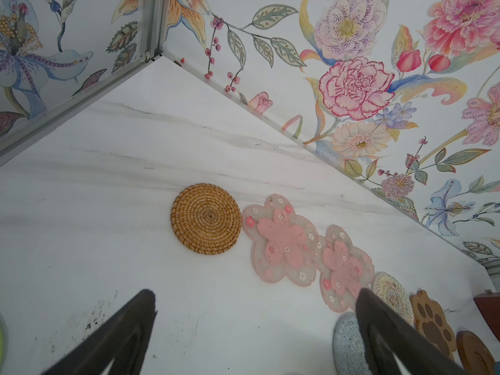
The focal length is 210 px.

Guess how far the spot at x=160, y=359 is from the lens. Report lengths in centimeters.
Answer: 22
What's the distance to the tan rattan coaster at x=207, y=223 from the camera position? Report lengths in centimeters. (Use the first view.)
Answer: 31
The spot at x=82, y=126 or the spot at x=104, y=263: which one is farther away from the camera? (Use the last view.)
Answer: spot at x=82, y=126
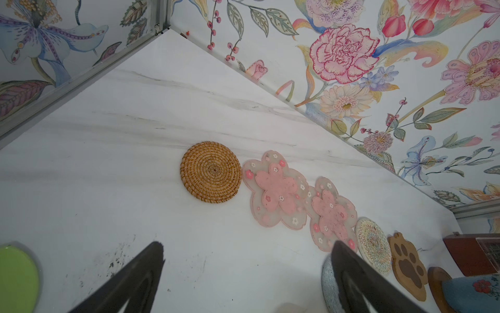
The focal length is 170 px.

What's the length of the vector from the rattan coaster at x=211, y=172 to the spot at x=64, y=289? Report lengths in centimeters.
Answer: 20
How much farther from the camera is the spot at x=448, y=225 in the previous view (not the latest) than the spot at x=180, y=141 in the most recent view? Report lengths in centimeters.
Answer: 35
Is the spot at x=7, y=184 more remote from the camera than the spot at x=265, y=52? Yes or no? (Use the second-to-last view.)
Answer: No.
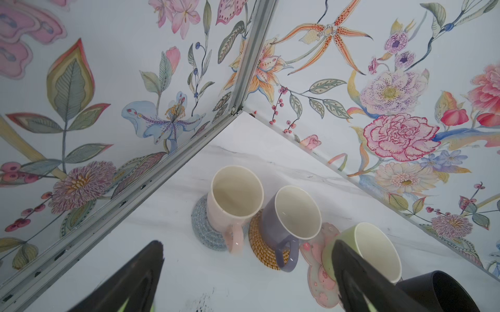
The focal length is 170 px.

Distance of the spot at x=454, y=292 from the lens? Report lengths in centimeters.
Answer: 29
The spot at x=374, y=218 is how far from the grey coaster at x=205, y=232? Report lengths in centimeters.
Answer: 45
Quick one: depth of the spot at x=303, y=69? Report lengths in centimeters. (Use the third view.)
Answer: 48
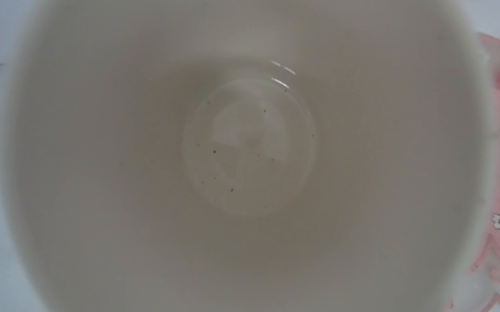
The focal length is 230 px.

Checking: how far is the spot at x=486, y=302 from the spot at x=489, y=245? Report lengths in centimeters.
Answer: 3
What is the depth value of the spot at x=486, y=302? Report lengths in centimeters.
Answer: 13
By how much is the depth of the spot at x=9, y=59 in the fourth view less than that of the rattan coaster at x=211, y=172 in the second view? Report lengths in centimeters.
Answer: 16
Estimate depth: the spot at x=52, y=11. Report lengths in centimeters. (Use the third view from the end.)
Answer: 25
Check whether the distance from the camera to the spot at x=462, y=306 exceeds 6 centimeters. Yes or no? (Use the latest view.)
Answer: Yes.
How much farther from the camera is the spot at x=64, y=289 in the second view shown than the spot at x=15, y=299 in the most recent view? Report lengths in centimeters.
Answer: 4
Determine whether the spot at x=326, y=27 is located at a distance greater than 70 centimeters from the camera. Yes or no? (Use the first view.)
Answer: No.
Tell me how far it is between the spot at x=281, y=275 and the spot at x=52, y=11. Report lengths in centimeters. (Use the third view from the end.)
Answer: 50
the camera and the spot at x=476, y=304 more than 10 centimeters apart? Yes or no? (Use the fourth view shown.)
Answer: Yes.
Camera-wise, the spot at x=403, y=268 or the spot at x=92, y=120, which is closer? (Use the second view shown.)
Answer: spot at x=92, y=120
